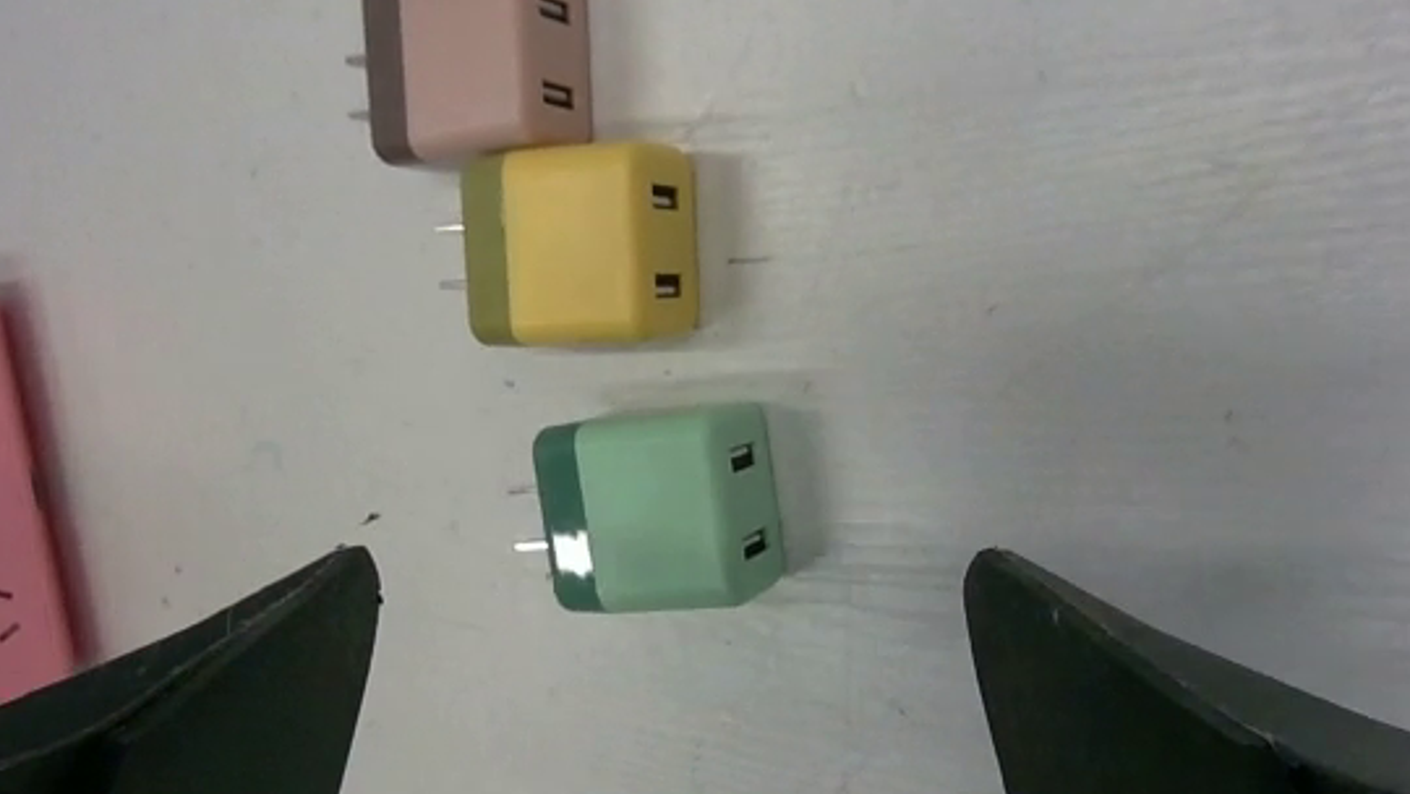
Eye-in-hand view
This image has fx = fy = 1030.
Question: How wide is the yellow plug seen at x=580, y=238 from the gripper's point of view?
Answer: Maybe 4.9 centimeters.

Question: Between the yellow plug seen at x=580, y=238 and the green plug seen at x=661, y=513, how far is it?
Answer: The distance is about 5.7 centimeters.

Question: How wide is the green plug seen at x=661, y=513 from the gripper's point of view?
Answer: About 4.9 centimeters across.

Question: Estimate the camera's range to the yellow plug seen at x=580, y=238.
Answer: 20.4 centimeters.

